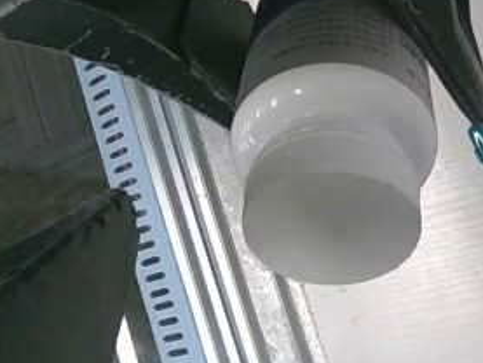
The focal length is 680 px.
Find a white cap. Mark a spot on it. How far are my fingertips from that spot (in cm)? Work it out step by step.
Where the fingertips would meet: at (315, 202), depth: about 14.9 cm
White cap: at (332, 194), depth: about 13.9 cm
Forward = object depth - fingertip depth = 13.9 - 14.9 = -1.0 cm
Right of the fingertips: about 0.4 cm
Down from the fingertips: about -0.3 cm
Total distance = sqrt(forward^2 + right^2 + down^2) = sqrt((-1.0)^2 + 0.4^2 + (-0.3)^2) = 1.1 cm
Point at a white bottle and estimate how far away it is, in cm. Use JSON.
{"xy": [332, 133], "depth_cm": 14.4}
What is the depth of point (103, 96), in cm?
47.1
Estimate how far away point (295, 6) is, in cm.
17.5
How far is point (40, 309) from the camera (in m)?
0.096
